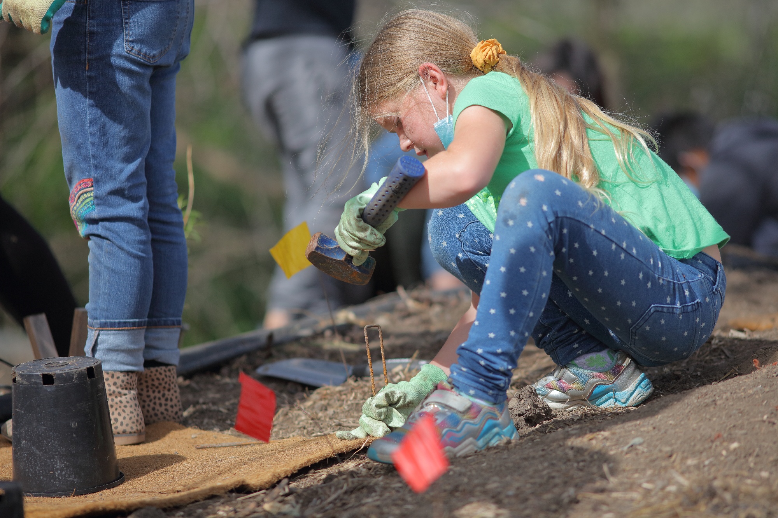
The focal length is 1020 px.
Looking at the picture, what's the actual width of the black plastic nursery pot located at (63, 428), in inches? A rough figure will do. around 5 in
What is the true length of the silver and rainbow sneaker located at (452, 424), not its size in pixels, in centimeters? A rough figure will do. around 18 cm
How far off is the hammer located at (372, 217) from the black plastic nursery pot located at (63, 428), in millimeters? around 496 mm
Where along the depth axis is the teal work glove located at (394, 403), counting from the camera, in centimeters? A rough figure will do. around 150 cm
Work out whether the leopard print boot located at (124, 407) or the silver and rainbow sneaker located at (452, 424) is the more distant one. the leopard print boot
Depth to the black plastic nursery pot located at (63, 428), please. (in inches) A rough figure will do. around 53 in
